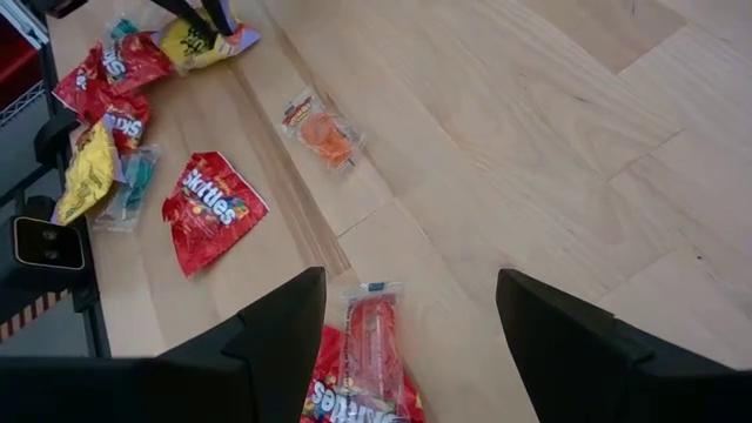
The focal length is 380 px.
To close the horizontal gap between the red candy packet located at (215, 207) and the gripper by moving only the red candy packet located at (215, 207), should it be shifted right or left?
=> right
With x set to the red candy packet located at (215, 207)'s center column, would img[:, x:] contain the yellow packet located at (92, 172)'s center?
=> no
